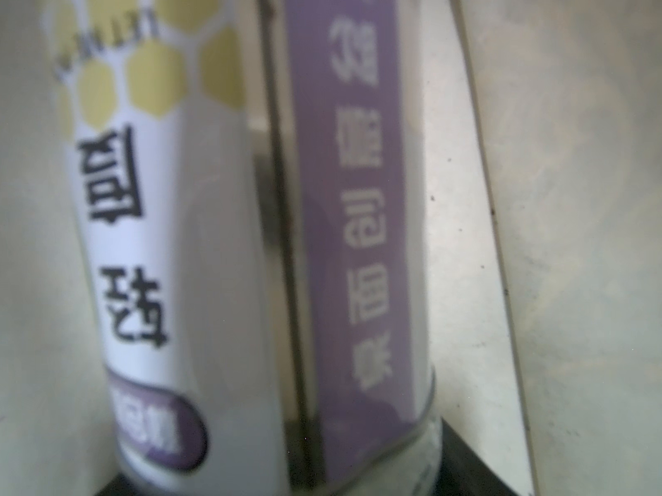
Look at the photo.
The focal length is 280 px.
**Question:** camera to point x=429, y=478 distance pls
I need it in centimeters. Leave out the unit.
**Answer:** 6.3

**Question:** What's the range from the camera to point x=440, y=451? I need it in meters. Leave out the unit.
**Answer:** 0.068

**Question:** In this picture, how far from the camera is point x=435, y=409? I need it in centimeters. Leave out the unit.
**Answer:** 8.1

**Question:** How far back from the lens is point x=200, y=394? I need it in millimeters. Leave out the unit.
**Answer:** 46

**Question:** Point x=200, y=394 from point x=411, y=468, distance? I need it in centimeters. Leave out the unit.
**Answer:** 4.6

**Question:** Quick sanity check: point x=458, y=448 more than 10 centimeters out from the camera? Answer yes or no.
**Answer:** No

